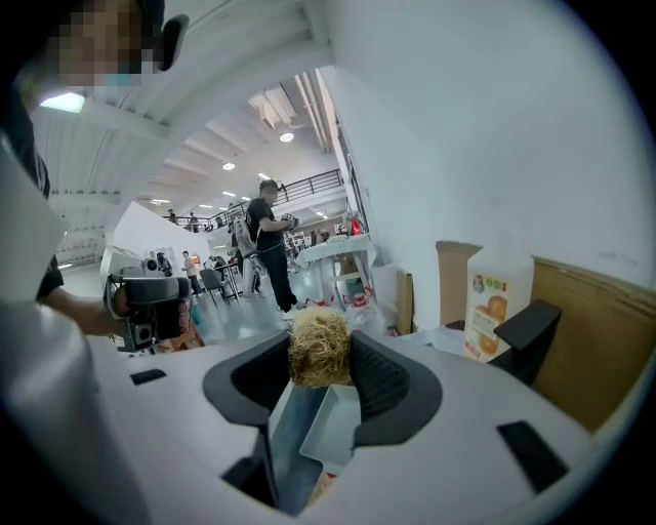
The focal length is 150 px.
- am i right that point 414,309 is further from camera than point 378,217
- no
- From where the camera sits, does point 282,122 lie nearer than point 410,223?
- no
- For point 410,322 and point 381,235, whose distance to the camera is larger? Reply in plain English.
- I think point 381,235.
- Work out how far point 240,126 is from the camera's viewpoint. Measure in meters. Reply in plain English.
- Roughly 3.48 m.
- Find the distance between point 410,322 and point 410,223. Measure in meters. Reply in plain English.
- 0.65 m or so.
- Tell me how far it is between point 381,235 and point 378,217. Measure in meters. Reply in plain English.
- Close to 0.18 m.
